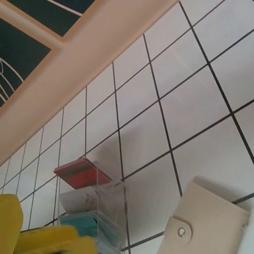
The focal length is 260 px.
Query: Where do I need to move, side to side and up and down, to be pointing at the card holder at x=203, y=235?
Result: 6.2 centimeters to the right; 17.4 centimeters down
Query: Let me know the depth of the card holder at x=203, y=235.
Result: around 28.1 centimeters
